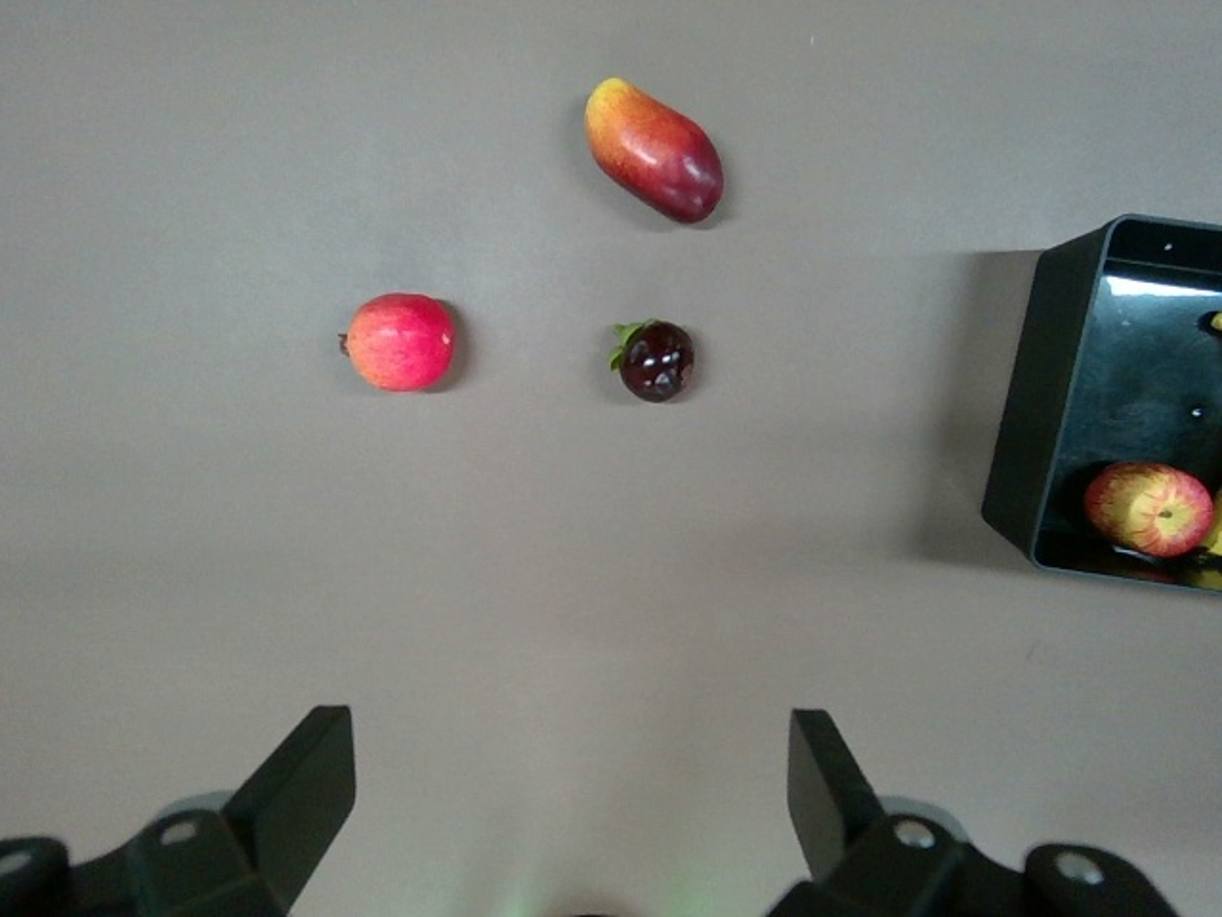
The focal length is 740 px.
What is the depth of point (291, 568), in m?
0.647
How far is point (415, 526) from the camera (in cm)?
63.5
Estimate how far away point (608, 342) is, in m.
0.600
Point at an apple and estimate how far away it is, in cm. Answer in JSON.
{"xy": [1148, 509], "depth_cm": 53.8}
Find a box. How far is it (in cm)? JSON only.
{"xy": [1068, 383], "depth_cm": 49.7}
